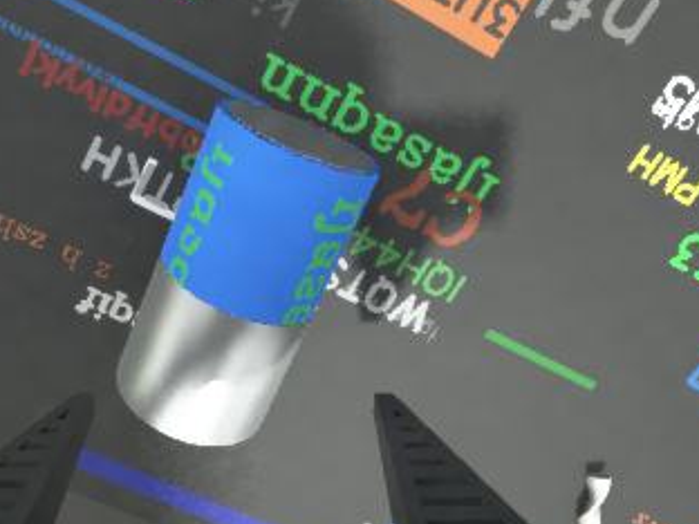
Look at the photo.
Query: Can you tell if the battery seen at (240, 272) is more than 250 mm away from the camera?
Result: no
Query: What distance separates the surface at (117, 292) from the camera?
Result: I'd estimate 156 mm.
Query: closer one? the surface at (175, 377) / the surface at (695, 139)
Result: The surface at (175, 377) is in front.
